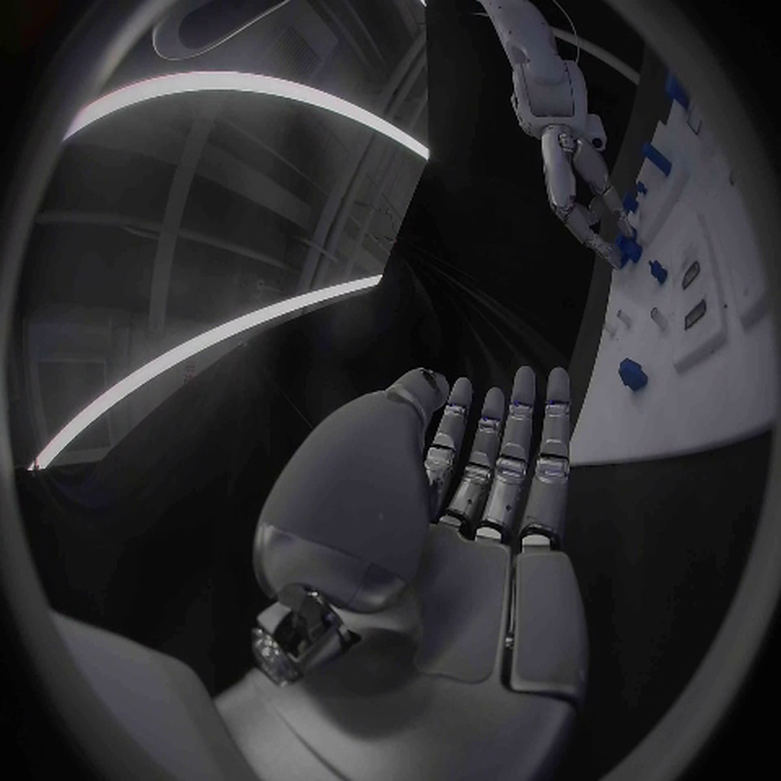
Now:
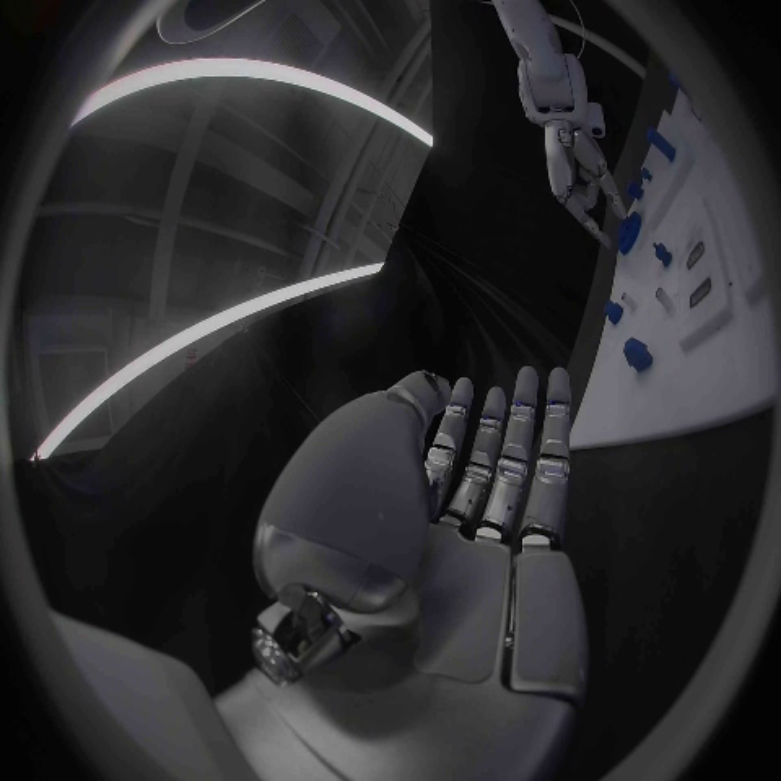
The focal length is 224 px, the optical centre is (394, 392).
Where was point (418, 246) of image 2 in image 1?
[416, 259]
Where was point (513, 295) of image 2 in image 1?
[510, 306]
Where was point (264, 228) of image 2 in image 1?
[263, 241]
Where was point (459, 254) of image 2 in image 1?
[456, 267]
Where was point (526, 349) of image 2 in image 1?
[524, 360]
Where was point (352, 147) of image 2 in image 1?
[350, 160]
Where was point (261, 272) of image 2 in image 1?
[259, 285]
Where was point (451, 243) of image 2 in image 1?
[448, 256]
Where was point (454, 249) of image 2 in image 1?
[452, 262]
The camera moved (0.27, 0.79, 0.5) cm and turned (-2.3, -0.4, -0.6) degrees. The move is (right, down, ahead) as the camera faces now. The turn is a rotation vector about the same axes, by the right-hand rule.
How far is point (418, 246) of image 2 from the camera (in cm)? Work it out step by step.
In image 1: (416, 259)
Lens distortion: too large to triangulate
Estimated depth ≈ 122.4 cm
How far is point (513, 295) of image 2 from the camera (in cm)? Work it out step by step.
In image 1: (510, 306)
Lens distortion: too large to triangulate
Estimated depth ≈ 104.3 cm
